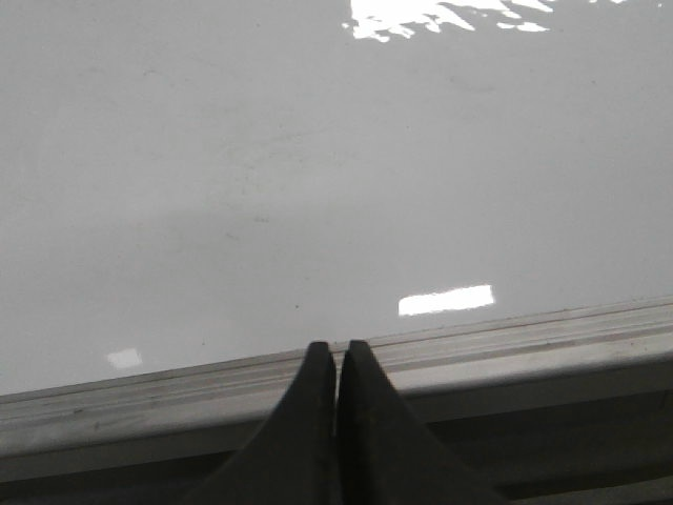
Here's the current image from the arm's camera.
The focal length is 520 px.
Is the rail at (473,348) sitting left or right of the fingertips? Reply in plain English. Hmm, right.
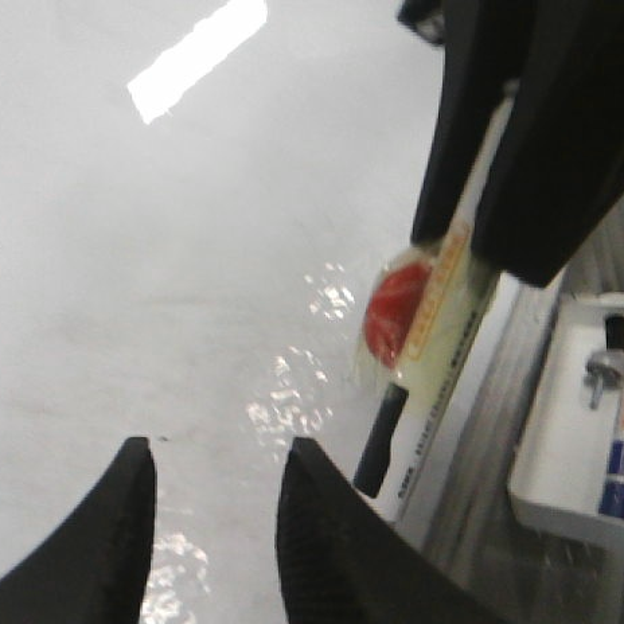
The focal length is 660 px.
Is the white tray at (558,498) sitting left or right of the fingertips? Reply in plain English. Hmm, right.
